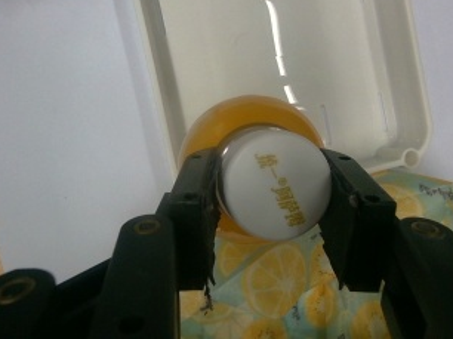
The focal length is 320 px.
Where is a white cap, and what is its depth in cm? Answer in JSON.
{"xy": [276, 182], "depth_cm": 9.0}
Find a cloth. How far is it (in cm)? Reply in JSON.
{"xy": [280, 299], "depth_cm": 18.7}
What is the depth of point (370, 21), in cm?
28.0
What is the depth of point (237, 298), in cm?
18.9
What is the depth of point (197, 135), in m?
0.130
